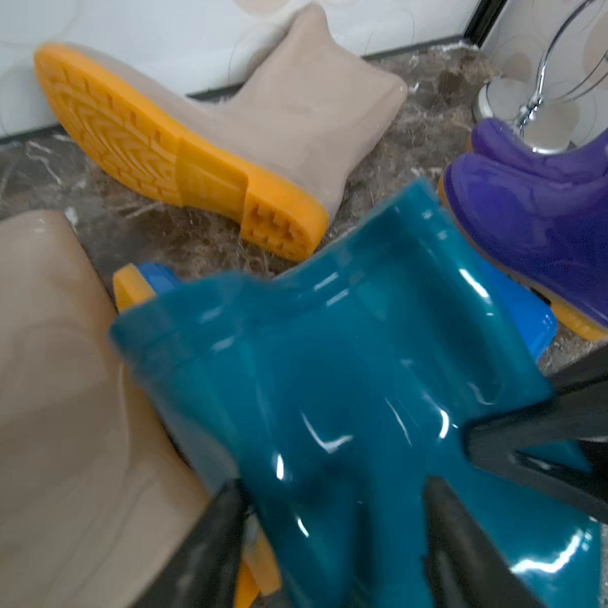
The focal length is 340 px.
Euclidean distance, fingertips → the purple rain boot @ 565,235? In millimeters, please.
approx. 326 millimeters
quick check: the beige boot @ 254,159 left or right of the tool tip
left
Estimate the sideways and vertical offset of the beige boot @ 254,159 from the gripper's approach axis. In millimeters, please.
61 millimeters to the left and 62 millimeters up
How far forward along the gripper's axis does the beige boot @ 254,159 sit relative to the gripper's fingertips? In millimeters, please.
approx. 220 millimeters
